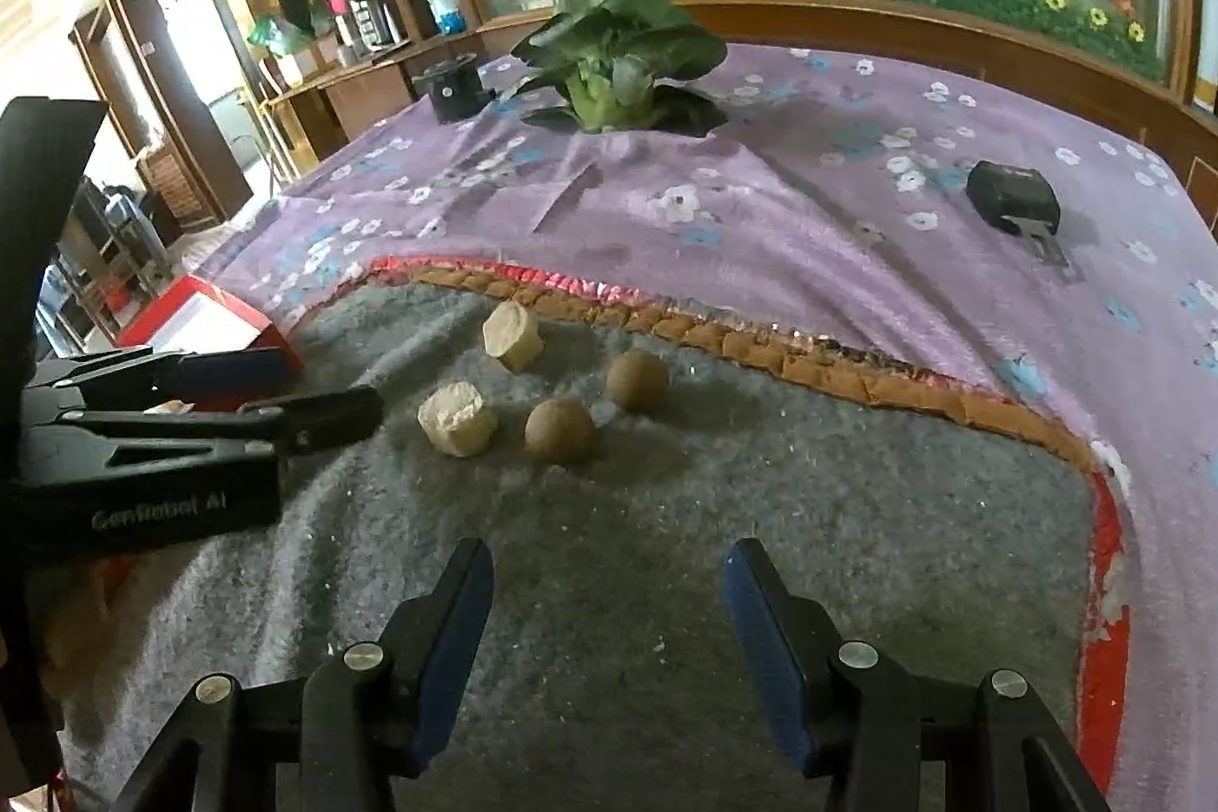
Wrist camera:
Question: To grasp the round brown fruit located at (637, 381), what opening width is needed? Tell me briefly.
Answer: The round brown fruit located at (637, 381) has a width of 0.8 inches.

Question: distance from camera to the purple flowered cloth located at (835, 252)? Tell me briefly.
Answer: The purple flowered cloth located at (835, 252) sits 8.4 inches from the camera.

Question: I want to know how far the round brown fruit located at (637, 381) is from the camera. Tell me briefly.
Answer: The range from the camera to the round brown fruit located at (637, 381) is 6.8 inches.

